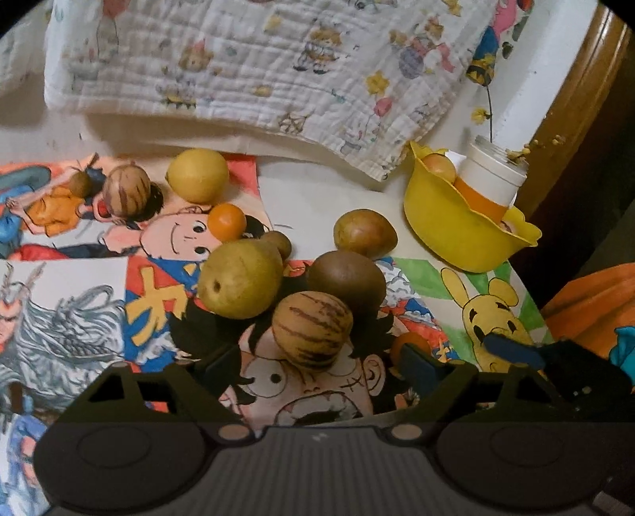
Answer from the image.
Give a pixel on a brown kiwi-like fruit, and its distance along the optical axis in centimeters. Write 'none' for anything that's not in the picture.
(346, 281), 20.8 cm

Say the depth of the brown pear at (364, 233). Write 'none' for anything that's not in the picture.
27.6 cm

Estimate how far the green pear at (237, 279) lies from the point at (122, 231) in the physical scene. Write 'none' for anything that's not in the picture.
14.0 cm

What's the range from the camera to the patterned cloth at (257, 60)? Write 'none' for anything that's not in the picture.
22.3 cm

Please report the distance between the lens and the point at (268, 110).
26.8 cm

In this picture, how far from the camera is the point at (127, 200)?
21.1 cm

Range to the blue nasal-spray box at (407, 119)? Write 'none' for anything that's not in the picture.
none

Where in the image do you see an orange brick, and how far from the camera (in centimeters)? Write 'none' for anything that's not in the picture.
none

